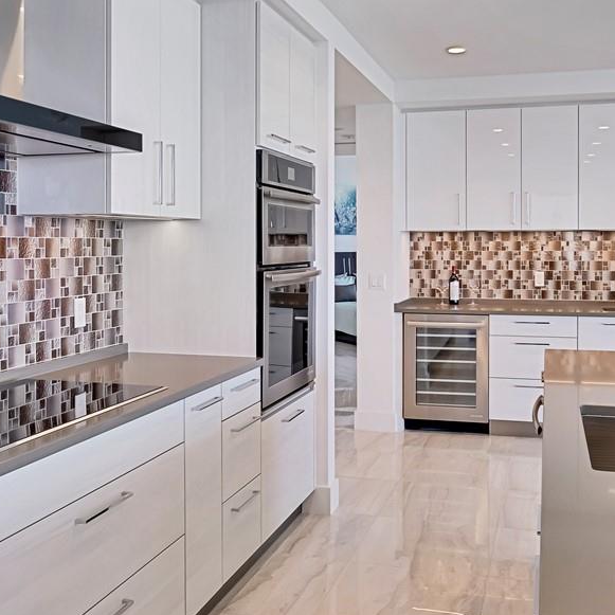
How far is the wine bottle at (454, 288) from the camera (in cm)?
596.6
